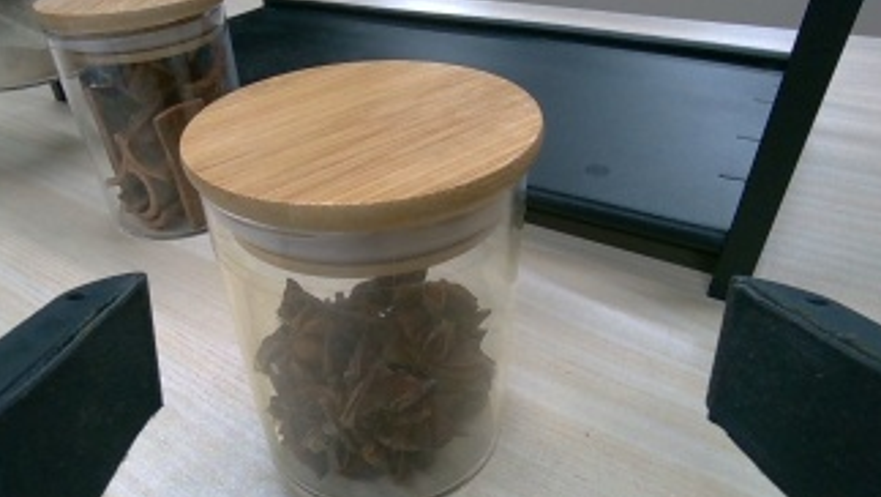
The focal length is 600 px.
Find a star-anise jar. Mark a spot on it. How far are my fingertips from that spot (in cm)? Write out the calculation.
Where the fingertips would meet: at (422, 289), depth ~ 11.2 cm
Star-anise jar: at (358, 162), depth ~ 9.8 cm
Forward = object depth - fingertip depth = 9.8 - 11.2 = -1.4 cm
Right of the fingertips ~ -1.2 cm
Down from the fingertips ~ -2.2 cm
Distance = sqrt(forward**2 + right**2 + down**2) = sqrt((-1.4)**2 + (-1.2)**2 + (-2.2)**2) = 2.9 cm
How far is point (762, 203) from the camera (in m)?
0.17
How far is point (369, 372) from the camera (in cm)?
11.3
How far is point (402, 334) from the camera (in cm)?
10.7
